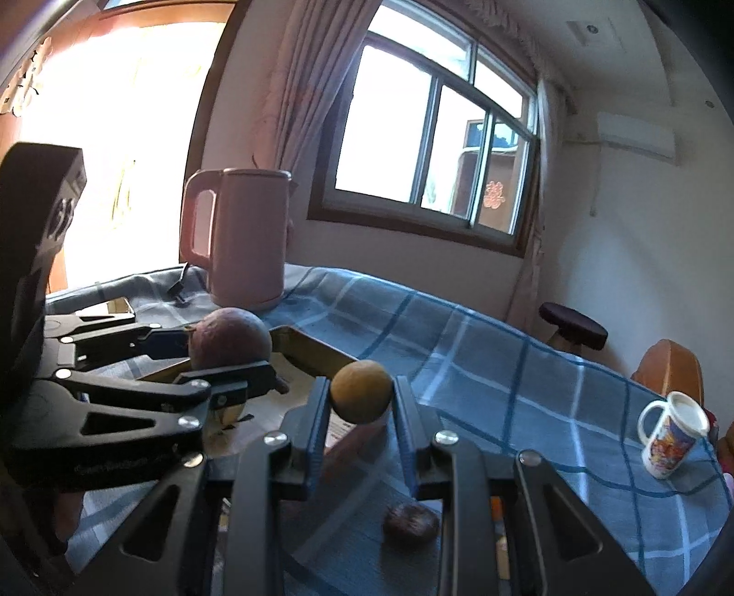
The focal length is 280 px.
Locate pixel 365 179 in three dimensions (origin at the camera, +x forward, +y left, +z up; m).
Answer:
(1.320, -0.040, 0.685)

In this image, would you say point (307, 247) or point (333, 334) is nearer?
point (333, 334)

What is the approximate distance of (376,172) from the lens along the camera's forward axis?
132.5cm

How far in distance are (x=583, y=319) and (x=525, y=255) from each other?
76.3cm

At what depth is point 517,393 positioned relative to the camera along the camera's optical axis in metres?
0.325

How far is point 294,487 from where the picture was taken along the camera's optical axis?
0.214ft

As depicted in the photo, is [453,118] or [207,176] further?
[453,118]

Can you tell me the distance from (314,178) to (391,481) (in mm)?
1185

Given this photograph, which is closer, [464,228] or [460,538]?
[460,538]

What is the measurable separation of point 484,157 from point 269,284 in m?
1.798

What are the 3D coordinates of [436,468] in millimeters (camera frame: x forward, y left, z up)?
(70, -22, -44)

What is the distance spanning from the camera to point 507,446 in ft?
0.789

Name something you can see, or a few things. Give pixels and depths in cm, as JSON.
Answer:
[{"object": "small yellow-brown round fruit", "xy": [361, 391], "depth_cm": 10.7}, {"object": "dark wrinkled fruit", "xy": [410, 522], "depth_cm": 14.0}]

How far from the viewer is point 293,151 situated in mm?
910

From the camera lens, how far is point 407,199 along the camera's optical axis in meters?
1.488

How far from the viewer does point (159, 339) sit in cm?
13.2

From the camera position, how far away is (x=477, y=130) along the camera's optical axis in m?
1.497

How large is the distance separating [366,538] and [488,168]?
2.051 meters
